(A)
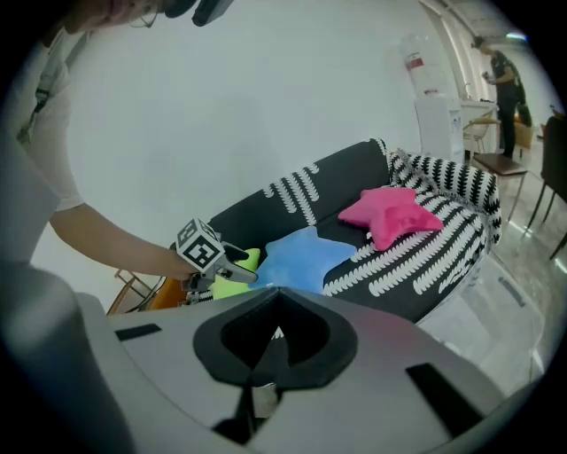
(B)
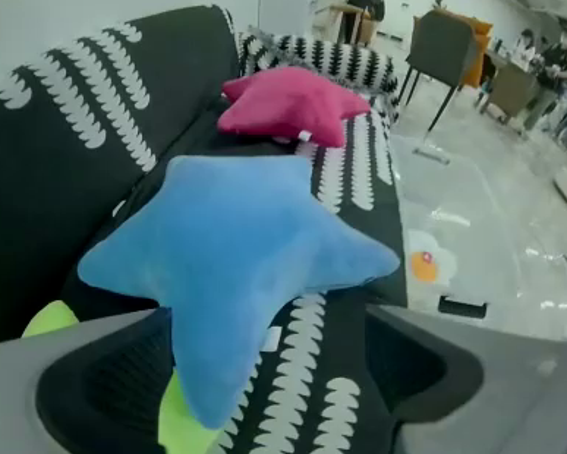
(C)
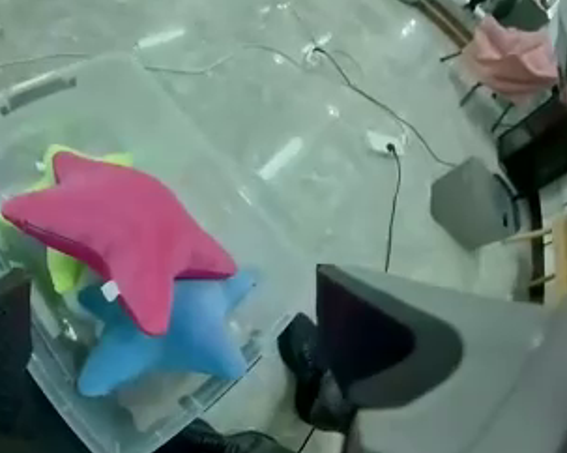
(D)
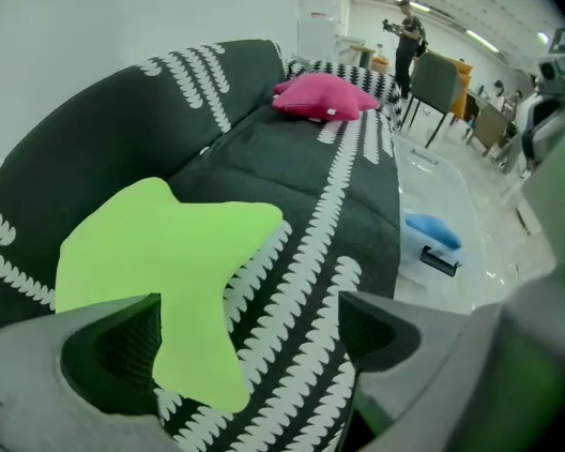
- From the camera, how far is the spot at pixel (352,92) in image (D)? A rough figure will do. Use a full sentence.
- Measured from the camera, the spot at pixel (352,92) in image (D) is 428 millimetres away.
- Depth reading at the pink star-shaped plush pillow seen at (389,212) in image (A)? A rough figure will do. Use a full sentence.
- The distance between the camera and the pink star-shaped plush pillow seen at (389,212) in image (A) comes out to 361 millimetres.
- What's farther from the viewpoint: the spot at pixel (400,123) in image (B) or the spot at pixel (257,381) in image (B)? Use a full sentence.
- Ranking the spot at pixel (400,123) in image (B) and the spot at pixel (257,381) in image (B) by depth, the farther comes out as the spot at pixel (400,123) in image (B).
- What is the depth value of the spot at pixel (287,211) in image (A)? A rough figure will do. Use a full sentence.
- In camera coordinates, the spot at pixel (287,211) in image (A) has a depth of 696 millimetres.
